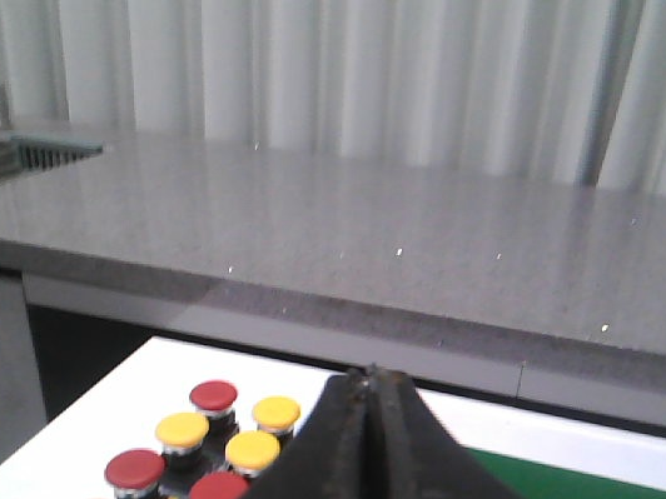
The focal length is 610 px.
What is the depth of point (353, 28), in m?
1.135
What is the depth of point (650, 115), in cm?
114.8
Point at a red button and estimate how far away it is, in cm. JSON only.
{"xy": [134, 469], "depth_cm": 41.4}
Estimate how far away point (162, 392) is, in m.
0.619
